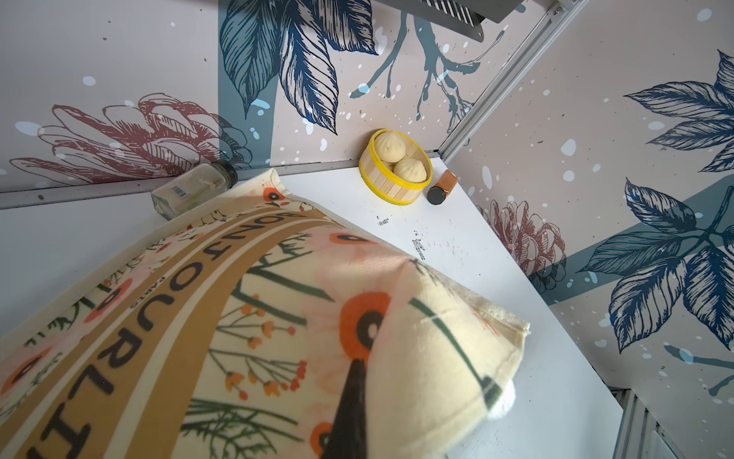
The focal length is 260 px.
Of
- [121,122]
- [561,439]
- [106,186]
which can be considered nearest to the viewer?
[121,122]

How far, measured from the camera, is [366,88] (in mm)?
498

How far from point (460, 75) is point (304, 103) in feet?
1.259

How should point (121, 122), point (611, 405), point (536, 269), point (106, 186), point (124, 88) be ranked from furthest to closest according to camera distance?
point (536, 269) > point (611, 405) > point (106, 186) > point (121, 122) > point (124, 88)

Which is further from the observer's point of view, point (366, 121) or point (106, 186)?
point (366, 121)

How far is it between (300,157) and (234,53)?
0.729 ft

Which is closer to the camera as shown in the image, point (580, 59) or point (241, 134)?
point (241, 134)

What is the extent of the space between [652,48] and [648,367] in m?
0.625

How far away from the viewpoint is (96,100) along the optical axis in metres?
0.296

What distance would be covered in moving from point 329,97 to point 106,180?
358mm

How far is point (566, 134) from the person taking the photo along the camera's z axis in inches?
23.71

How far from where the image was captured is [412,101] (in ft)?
1.941

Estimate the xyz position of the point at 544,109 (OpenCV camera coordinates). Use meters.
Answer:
(0.435, -0.260, 0.626)

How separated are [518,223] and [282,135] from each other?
2.150ft

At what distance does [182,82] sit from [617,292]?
2.991 feet

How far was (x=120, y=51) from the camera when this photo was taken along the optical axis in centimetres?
27.6

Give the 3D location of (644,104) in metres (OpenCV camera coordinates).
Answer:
(0.542, -0.218, 0.498)

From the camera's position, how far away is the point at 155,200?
1.096 ft

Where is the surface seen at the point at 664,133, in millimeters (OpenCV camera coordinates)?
(565, -161, 486)

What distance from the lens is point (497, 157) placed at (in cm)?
73.5

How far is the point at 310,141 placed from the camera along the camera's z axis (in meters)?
0.525

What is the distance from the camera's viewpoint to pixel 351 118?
0.537m
